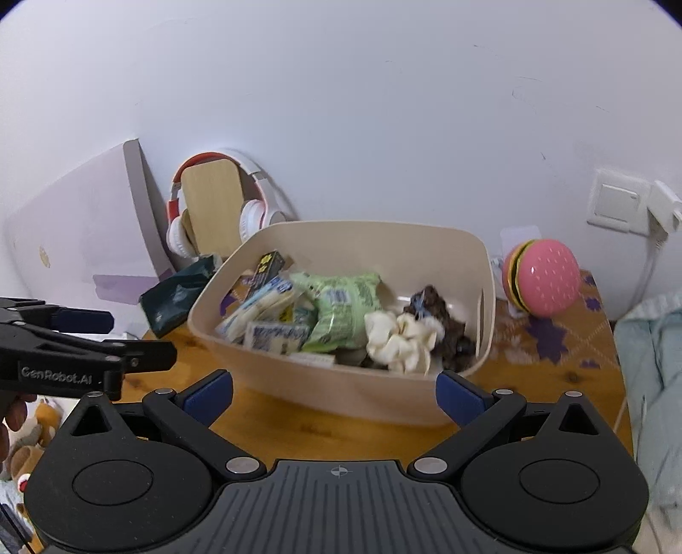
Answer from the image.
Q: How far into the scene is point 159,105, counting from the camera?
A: Approximately 42.1 centimeters.
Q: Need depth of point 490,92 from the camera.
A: 30.3 centimeters or so.
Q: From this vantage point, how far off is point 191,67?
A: About 36.5 centimeters from the camera.
